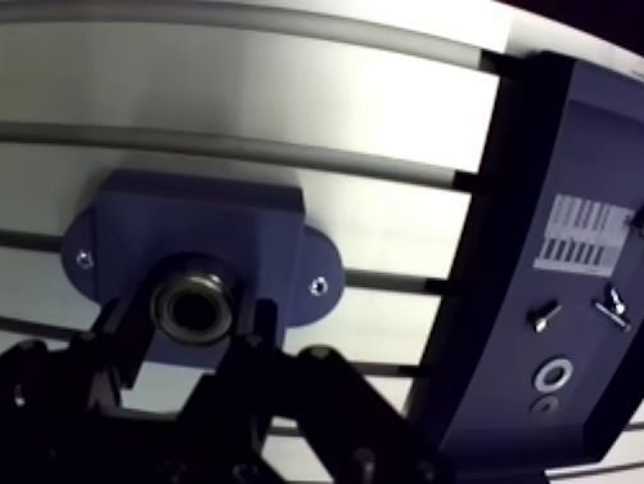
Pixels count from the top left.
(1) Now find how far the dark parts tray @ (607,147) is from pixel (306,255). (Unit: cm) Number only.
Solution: 13.9
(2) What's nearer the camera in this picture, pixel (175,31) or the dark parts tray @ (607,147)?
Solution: pixel (175,31)
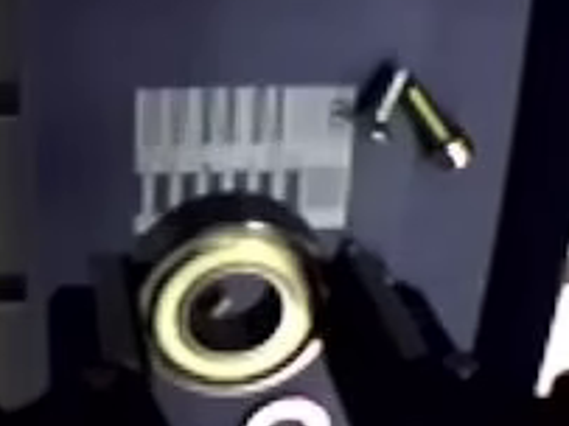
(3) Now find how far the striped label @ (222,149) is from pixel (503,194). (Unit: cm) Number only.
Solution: 7.3
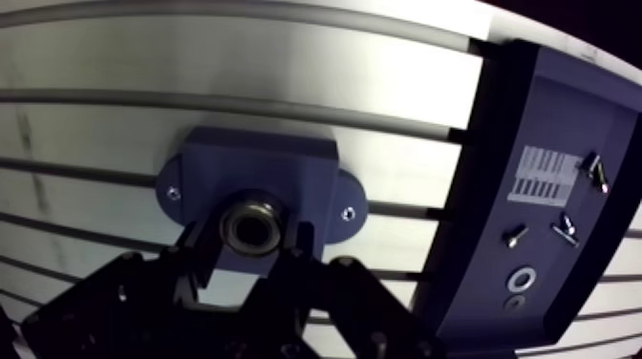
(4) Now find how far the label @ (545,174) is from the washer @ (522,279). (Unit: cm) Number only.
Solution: 8.5
